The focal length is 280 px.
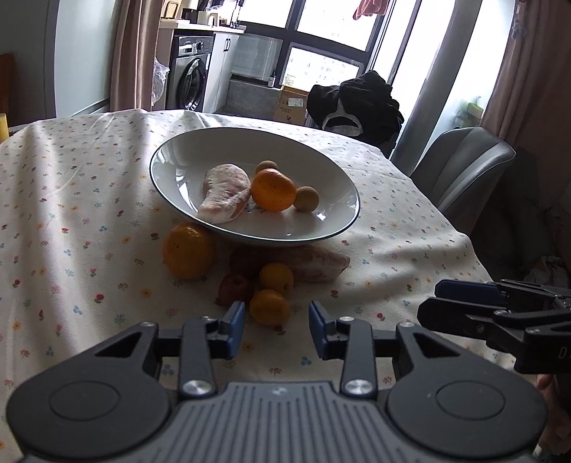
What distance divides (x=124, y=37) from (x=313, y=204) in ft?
3.708

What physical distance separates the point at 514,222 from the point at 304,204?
52.65 inches

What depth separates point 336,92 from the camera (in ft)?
3.746

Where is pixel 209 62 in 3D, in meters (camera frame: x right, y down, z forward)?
(-0.569, -1.308, 1.769)

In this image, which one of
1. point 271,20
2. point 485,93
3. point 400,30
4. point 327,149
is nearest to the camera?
point 327,149

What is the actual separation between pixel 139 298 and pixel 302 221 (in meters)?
0.166

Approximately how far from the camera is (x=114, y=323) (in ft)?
0.480

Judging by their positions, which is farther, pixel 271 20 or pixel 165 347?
pixel 271 20

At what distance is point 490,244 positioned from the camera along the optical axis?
43.00 inches

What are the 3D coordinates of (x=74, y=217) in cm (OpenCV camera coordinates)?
(-19.2, -1.5, 19.8)

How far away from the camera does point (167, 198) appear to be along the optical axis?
0.634ft

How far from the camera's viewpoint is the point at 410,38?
4.616ft

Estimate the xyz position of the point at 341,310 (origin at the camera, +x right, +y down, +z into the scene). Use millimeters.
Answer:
(44, 62, 206)

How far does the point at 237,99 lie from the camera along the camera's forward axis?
2.607 meters

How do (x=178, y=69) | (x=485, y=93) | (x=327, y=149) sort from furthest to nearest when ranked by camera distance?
1. (x=178, y=69)
2. (x=485, y=93)
3. (x=327, y=149)

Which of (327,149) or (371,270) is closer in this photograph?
(371,270)

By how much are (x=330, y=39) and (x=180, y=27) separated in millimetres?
1662

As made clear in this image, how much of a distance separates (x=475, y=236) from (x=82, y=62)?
1858 mm

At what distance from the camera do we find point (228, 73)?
235.6cm

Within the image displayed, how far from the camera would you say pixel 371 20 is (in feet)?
6.549

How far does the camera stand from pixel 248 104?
262.0 cm

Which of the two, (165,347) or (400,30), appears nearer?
(165,347)

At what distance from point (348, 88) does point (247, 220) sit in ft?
3.673
